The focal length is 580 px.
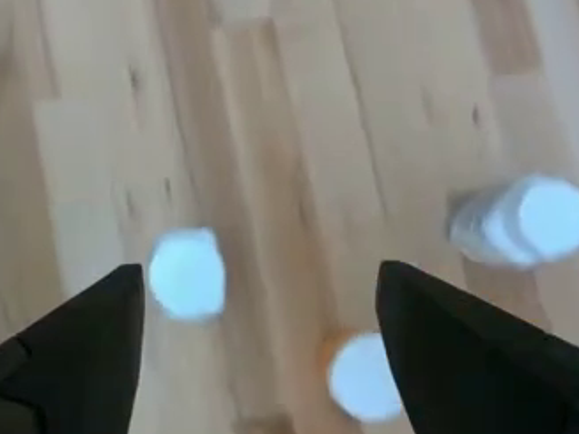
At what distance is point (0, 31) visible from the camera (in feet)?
1.21

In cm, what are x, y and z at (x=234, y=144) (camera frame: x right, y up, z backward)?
(-3.8, 4.9, -38.4)

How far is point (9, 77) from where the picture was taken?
14.45 inches

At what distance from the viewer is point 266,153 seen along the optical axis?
387 millimetres

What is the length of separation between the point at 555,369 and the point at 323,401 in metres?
0.33

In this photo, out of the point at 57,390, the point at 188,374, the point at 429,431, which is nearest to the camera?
the point at 57,390

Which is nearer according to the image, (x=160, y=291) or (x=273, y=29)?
(x=160, y=291)

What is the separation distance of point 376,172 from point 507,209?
9.1 cm

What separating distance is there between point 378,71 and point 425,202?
0.10m

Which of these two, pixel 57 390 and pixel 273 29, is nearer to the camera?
pixel 57 390

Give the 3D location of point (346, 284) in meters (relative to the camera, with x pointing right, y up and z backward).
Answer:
(0.035, -0.043, -0.386)

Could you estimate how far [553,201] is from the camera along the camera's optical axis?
320mm

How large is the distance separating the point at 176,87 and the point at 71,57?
0.08 meters

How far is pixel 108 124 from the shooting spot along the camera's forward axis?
0.37 meters

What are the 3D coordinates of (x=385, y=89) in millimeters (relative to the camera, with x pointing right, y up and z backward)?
(64, 88, -401)

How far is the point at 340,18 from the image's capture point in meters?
0.40

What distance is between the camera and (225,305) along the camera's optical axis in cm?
37.5

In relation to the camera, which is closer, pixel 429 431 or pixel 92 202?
pixel 429 431

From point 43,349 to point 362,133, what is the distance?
34.5 cm

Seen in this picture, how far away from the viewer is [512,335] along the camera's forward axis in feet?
0.26

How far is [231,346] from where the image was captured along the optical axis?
0.37m

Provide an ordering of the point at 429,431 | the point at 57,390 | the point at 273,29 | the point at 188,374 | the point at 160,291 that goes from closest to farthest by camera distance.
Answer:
the point at 57,390
the point at 429,431
the point at 160,291
the point at 188,374
the point at 273,29
